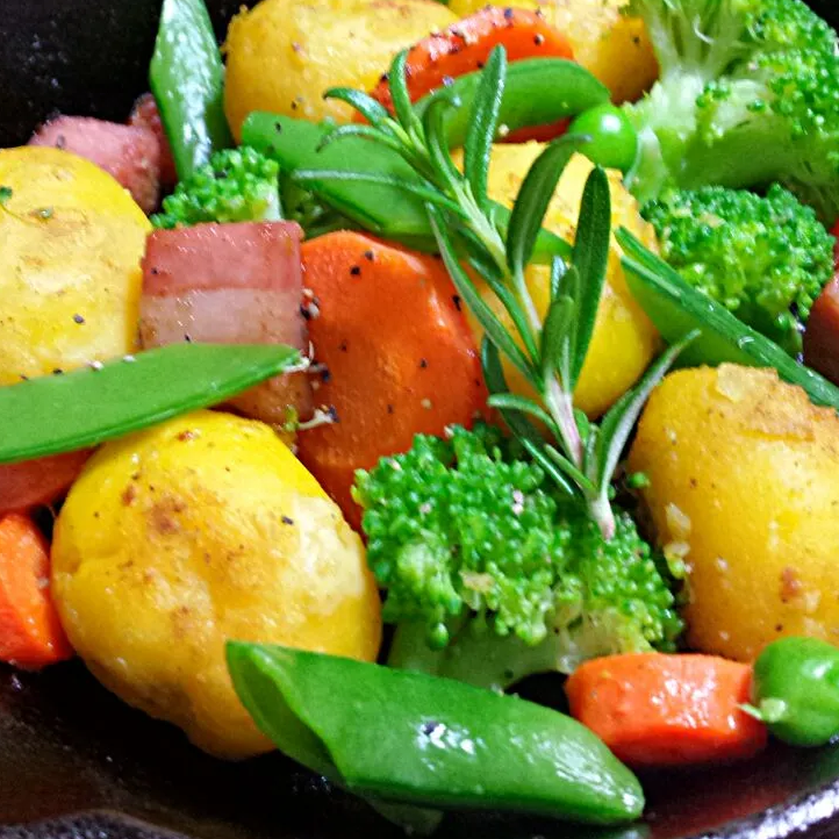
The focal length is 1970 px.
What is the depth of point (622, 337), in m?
0.24
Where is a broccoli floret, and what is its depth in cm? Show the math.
Position in the image: (503, 565)
Endpoints: (355, 494), (673, 643)
Apparent span = √((673 - 355)² + (643 - 494)²) = 351 px
Real span ≈ 4.0 cm
Distance = focal length × real span / apparent span = 1970 × 4.0 / 351 = 22.5 cm
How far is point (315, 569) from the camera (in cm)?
22.3
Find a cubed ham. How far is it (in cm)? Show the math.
Position in the image: (230, 301)
Endpoints: (173, 229), (312, 413)
Apparent span = √((312 - 173)² + (413 - 229)²) = 231 px
Real span ≈ 2.8 cm
Distance = focal length × real span / apparent span = 1970 × 2.8 / 231 = 23.9 cm
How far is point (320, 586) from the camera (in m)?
0.22
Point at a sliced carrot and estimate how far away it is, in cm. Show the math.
Position in the image: (381, 357)
Endpoints: (358, 524), (385, 244)
Apparent span = √((385 - 358)² + (524 - 244)²) = 281 px
Real span ≈ 3.4 cm
Distance = focal length × real span / apparent span = 1970 × 3.4 / 281 = 23.8 cm
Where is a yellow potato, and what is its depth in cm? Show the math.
Position in the image: (205, 568)
Endpoints: (77, 485), (368, 660)
Apparent span = √((368 - 77)² + (660 - 485)²) = 340 px
Real span ≈ 3.8 cm
Distance = focal length × real span / apparent span = 1970 × 3.8 / 340 = 22.0 cm
